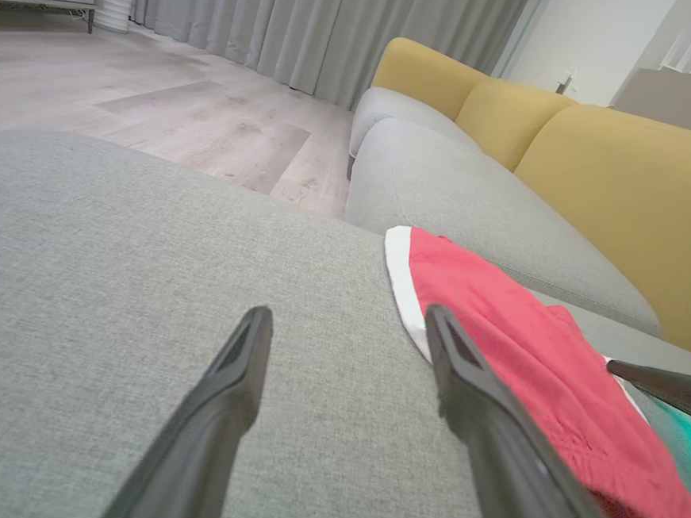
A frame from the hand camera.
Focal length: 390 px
Operator: What's the camera's distance to the spot at pixel (451, 220)? [centimeters] Round it. Format: JSON
Robot: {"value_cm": 65}
Operator: what depth is the spot at pixel (500, 423) at
[centimeters] Round it. Format: JSON
Robot: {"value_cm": 7}
Operator: Report the point-to-point distance between the spot at pixel (451, 220) and the spot at pixel (668, 23). [centimeters] Round it. Format: JSON
Robot: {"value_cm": 164}
